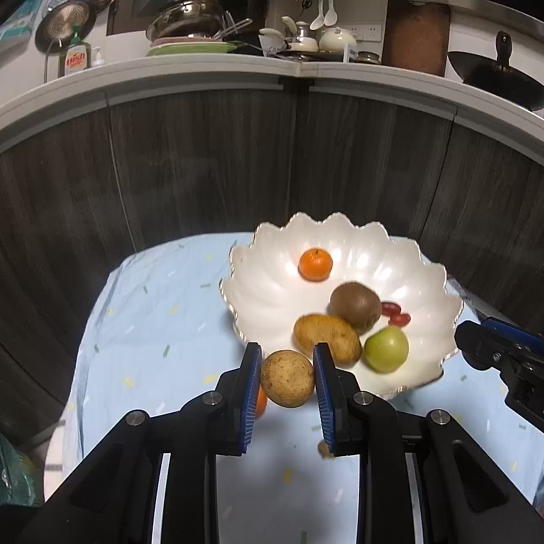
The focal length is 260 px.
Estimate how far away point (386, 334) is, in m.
0.238
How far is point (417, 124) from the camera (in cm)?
36.6
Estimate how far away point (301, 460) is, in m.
0.189
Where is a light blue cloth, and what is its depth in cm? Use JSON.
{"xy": [158, 342], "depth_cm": 26.7}
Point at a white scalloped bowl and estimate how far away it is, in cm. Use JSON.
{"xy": [265, 293], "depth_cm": 32.3}
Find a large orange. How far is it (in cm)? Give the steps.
Pixel: (316, 263)
Edge pixels: (310, 280), (321, 248)
Size in pixels = sqrt((321 - 310)^2 + (280 - 248)^2) = 34 px
True size ≈ 4.6 cm
Distance = focal length * true size / size in pixels = 260 * 4.6 / 34 = 35.2 cm
